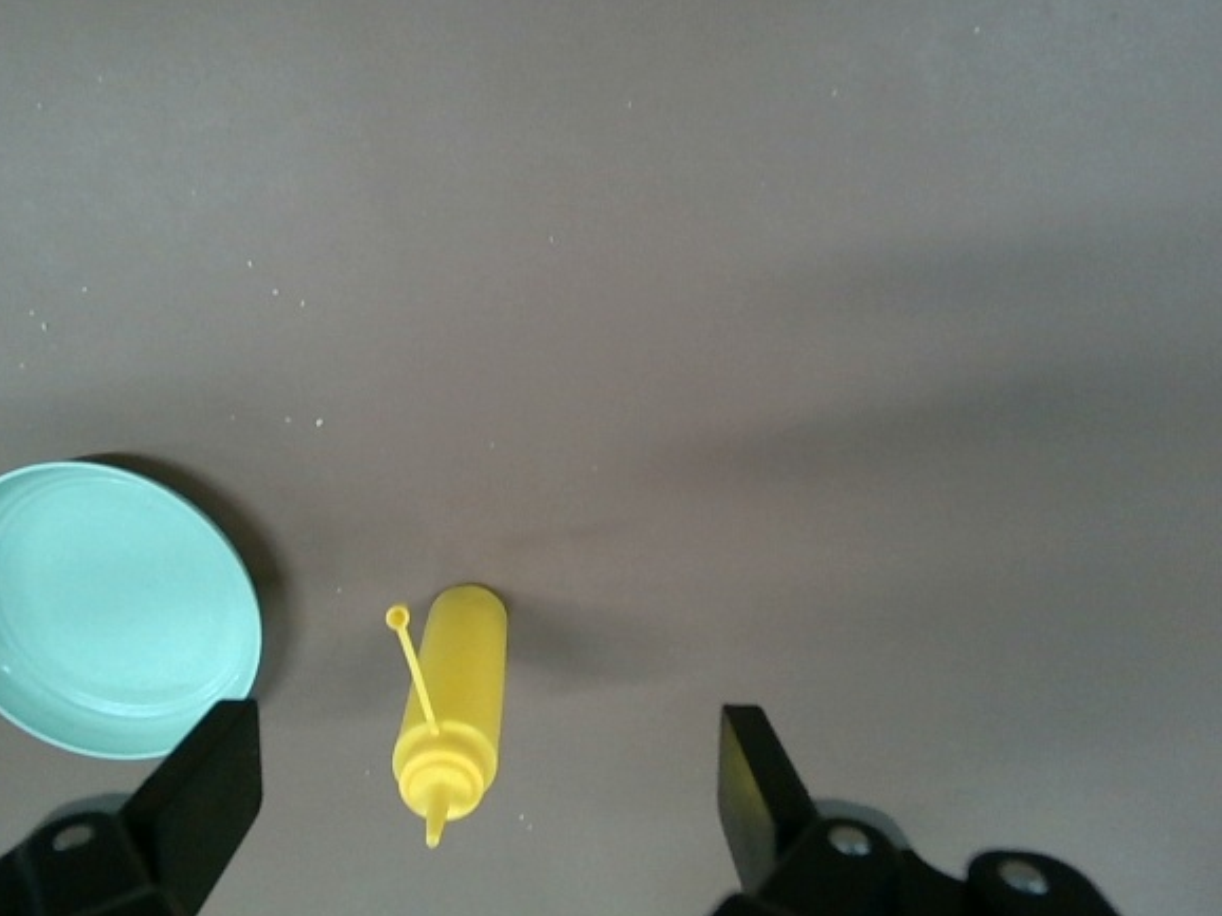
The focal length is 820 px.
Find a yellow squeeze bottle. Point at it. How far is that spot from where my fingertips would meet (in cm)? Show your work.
Where the fingertips would meet: at (498, 722), depth ≈ 16.4 cm
Yellow squeeze bottle: at (446, 758), depth ≈ 35.7 cm
Ahead = object depth - fingertip depth = 35.7 - 16.4 = 19.3 cm
Right of the fingertips ≈ -3.5 cm
Down from the fingertips ≈ 8.6 cm
Distance = √(ahead² + right² + down²) = √(19.3² + (-3.5)² + 8.6²) = 21.4 cm
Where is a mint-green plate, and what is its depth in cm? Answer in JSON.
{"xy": [98, 613], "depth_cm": 50.8}
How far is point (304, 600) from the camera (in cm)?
50.5
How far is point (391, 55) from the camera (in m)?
0.414
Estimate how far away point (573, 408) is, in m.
0.461
